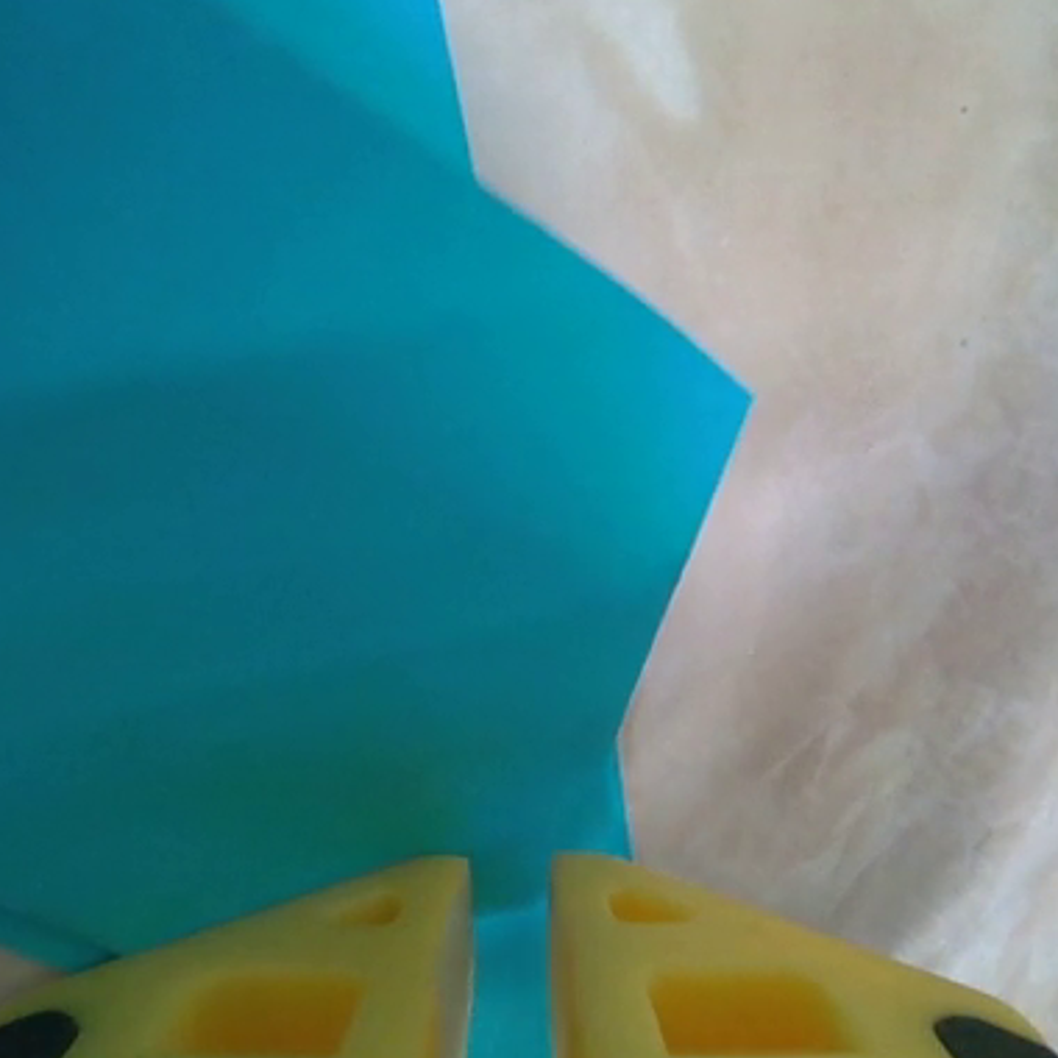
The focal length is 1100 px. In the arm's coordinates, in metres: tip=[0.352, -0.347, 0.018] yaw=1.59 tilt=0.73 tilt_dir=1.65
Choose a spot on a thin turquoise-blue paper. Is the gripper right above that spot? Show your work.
Thin turquoise-blue paper: at (162, 513)
Spot straight below the gripper: (486, 887)
Error right in the image ≈ -0.023 m
Error up in the image ≈ 0.041 m
Image right, in the arm's axes = (cos(yaw), sin(yaw)) = (cos(1.59), sin(1.59)) = (-0.019, 1.000)
Image up, in the arm's axes = (-sin(yaw), cos(yaw)) = (-1.000, -0.019)
Move = error right × image right + error up × image up = -0.023 × (-0.019, 1.000) + 0.041 × (-1.000, -0.019) = (-0.041, -0.024) m
Goal = tip + move = (0.352, -0.347) + (-0.041, -0.024) = (0.311, -0.371) m
Distance to move = √((-0.041)² + (-0.024)²) = 0.048 m
Lined up (within 0.02 m)? 0.048 ≥ 0.02, so no
